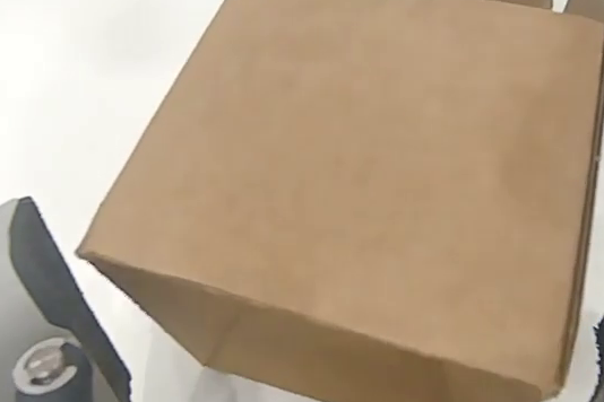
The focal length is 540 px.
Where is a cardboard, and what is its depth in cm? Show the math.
Pixel: (354, 204)
Endpoints: (140, 141), (590, 208)
Apparent size = sqrt((590 - 140)**2 + (208 - 141)**2) = 455 px
Real size ~ 8.2 cm
Depth = focal length * real size / apparent size = 540 * 8.2 / 455 = 9.7 cm
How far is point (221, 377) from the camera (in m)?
0.153
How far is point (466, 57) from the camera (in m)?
0.109
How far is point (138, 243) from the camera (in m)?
0.090
